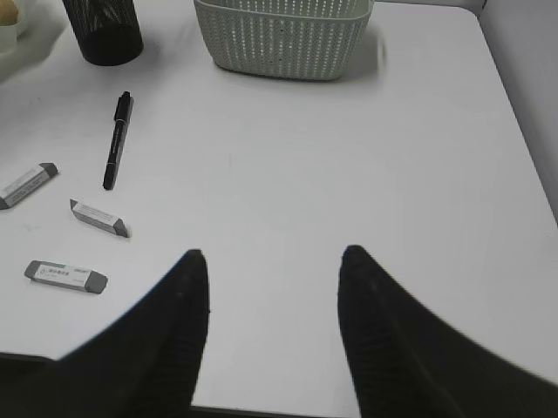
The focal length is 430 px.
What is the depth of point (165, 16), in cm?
59.1
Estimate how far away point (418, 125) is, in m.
0.479
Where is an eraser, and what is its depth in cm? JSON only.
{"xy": [44, 272], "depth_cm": 34.7}
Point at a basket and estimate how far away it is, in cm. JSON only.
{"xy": [307, 39], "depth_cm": 46.6}
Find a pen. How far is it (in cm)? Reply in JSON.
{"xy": [125, 102], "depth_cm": 47.7}
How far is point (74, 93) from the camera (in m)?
0.492
